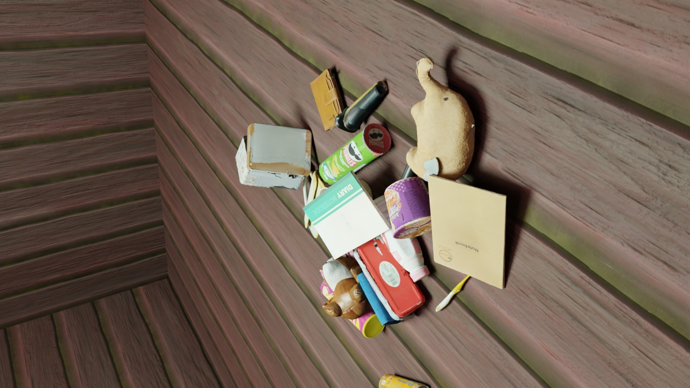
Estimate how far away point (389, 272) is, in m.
1.114
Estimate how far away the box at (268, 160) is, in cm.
135.3
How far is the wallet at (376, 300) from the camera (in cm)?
118.4
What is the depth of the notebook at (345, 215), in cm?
112.2
